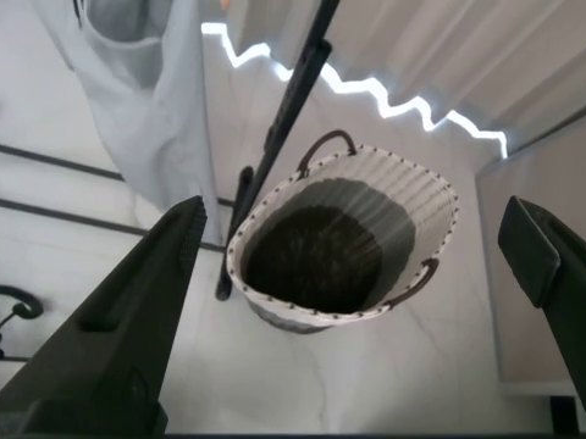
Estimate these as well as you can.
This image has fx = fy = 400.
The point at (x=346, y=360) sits 112.0 cm from the camera.
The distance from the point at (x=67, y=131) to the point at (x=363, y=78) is 98.3 cm.
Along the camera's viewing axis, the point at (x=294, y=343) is 109.9 cm out.
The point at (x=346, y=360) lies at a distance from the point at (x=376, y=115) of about 88.9 cm.
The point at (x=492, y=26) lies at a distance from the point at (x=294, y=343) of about 111.5 cm.
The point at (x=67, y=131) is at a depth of 113.8 cm.
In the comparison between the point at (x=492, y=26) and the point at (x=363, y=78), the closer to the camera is the point at (x=492, y=26).
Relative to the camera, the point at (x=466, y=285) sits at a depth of 131.1 cm.
